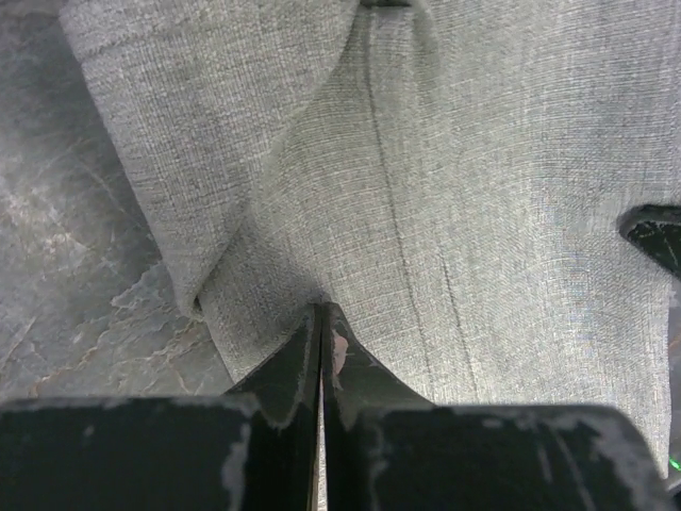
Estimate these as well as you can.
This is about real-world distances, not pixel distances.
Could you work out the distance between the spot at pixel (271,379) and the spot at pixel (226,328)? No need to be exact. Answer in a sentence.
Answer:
The distance separating the spot at pixel (271,379) and the spot at pixel (226,328) is roughly 55 millimetres.
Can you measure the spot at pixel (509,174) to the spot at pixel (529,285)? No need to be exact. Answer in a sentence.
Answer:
The real-world distance between the spot at pixel (509,174) and the spot at pixel (529,285) is approximately 45 millimetres.
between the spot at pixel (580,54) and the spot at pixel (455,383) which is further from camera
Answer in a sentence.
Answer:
Of the spot at pixel (580,54) and the spot at pixel (455,383), the one farther from the camera is the spot at pixel (455,383).
